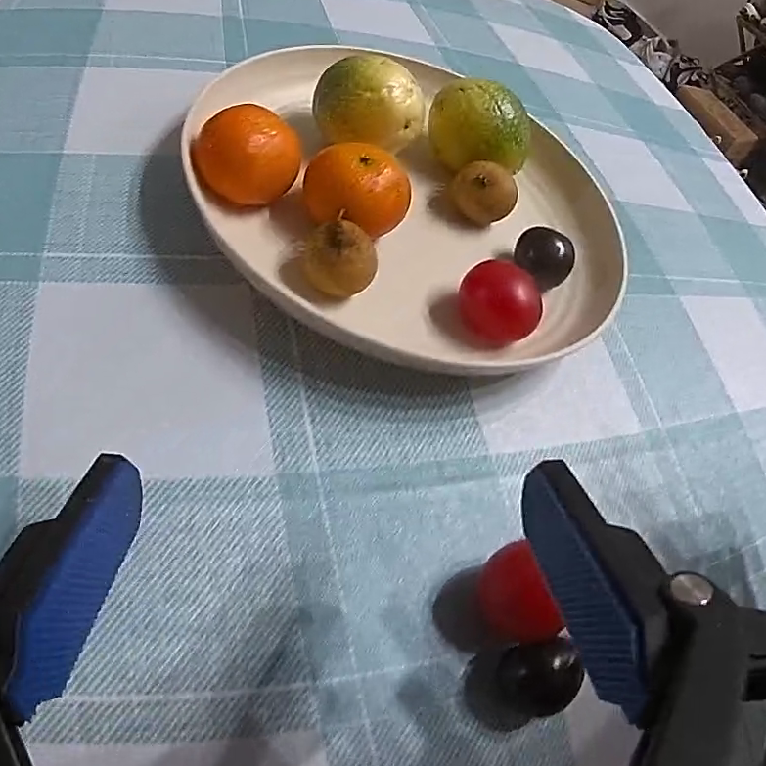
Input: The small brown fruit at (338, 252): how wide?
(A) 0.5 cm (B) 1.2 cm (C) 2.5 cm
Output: C
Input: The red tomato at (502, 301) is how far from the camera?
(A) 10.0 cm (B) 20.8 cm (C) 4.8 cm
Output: B
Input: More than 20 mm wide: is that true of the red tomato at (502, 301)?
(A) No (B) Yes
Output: B
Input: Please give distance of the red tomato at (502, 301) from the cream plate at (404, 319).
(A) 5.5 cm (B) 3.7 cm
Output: B
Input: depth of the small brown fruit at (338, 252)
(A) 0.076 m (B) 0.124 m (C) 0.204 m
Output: C
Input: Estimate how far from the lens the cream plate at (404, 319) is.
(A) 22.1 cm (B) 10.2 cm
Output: A
